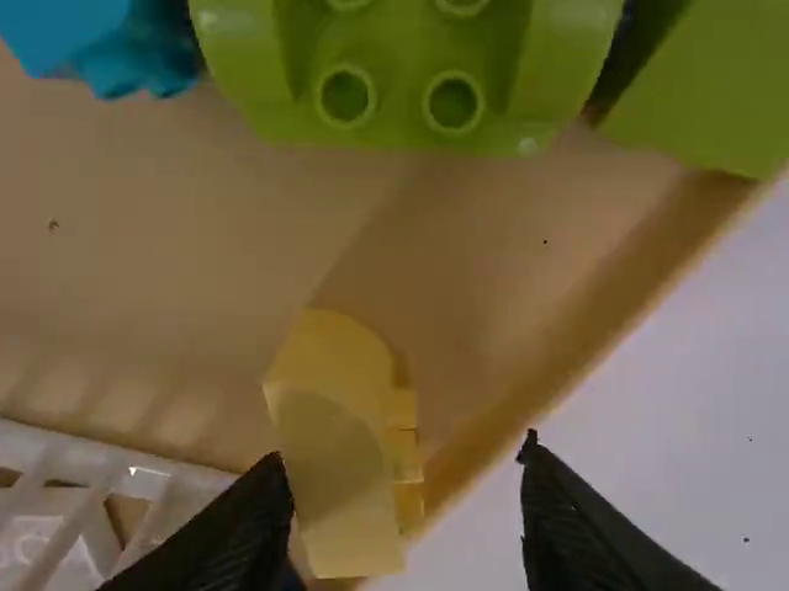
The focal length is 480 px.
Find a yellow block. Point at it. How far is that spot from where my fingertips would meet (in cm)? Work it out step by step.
Where the fingertips would meet: at (407, 474), depth ≈ 9.5 cm
Yellow block: at (327, 431), depth ≈ 8.4 cm
Forward = object depth - fingertip depth = 8.4 - 9.5 = -1.1 cm
Right of the fingertips ≈ -1.4 cm
Down from the fingertips ≈ -1.2 cm
Distance = √(forward² + right² + down²) = √((-1.1)² + (-1.4)² + (-1.2)²) = 2.1 cm
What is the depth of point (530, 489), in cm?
8.9
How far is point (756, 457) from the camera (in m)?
0.13
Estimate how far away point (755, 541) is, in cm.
13.7
